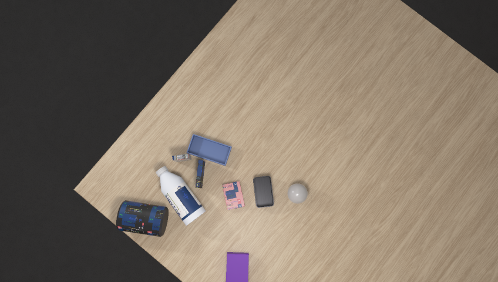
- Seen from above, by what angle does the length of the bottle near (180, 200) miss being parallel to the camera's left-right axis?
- approx. 53 degrees
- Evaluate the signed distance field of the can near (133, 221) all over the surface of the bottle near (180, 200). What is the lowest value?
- approx. 0.4 inches
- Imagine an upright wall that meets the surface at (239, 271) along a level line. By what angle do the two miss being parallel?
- approx. 90 degrees
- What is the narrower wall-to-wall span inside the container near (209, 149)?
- approx. 1.8 inches
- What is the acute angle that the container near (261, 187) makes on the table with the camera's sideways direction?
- approx. 84 degrees
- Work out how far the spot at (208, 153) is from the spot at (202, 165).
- approx. 2.5 inches
